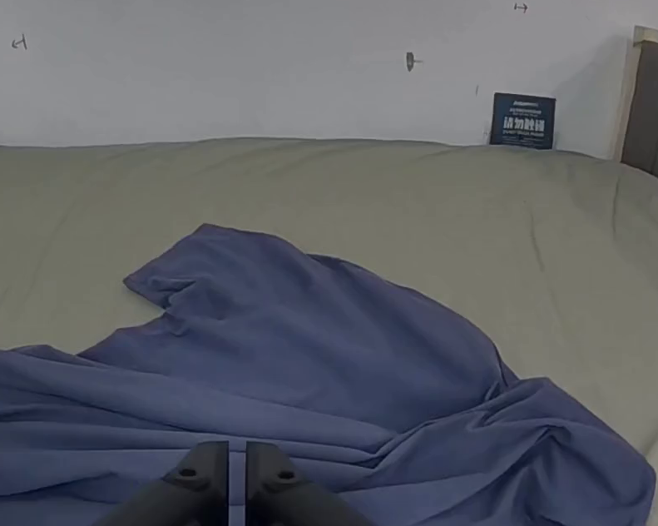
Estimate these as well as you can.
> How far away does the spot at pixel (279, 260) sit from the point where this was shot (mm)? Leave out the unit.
546
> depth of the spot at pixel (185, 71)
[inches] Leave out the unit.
40.4
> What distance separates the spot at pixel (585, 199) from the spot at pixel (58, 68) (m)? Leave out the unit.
1.228
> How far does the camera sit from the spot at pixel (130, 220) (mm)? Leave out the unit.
655
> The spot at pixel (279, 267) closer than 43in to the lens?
yes
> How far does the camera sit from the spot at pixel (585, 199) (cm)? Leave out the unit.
80.1
